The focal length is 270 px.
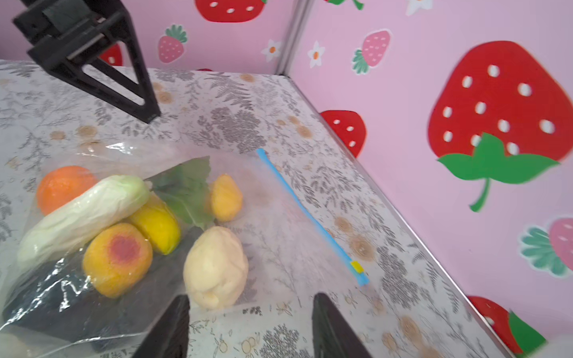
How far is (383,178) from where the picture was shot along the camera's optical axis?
57.7 cm

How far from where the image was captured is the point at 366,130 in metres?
0.599

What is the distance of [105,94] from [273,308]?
275 millimetres

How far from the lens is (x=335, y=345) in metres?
0.076

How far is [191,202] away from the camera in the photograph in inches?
11.85

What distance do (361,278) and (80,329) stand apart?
332 mm

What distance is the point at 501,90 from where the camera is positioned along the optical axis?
1.340 feet

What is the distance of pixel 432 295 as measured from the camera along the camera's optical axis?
430 mm

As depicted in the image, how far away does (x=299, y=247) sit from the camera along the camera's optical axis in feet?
1.301

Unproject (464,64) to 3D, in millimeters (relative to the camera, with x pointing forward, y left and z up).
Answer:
(438, -268, 166)

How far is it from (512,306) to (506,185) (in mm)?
158

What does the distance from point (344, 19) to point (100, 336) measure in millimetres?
673

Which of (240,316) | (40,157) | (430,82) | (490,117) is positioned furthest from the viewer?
(430,82)

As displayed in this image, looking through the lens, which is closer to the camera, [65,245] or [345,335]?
[345,335]

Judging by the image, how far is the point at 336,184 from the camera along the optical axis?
1.691 ft

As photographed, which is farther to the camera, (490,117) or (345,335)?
(490,117)

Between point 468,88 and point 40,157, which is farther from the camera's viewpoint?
point 468,88

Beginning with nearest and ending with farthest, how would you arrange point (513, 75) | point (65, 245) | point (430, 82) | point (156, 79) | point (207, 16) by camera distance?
point (65, 245), point (513, 75), point (430, 82), point (156, 79), point (207, 16)

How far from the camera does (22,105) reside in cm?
36.9

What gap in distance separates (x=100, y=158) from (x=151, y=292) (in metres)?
0.209

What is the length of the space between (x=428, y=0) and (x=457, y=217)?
340 mm

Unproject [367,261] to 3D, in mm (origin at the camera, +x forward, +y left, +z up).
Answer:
(427, -116, -112)

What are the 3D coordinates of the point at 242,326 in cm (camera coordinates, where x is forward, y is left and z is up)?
(30.3, 5.0, -15.1)
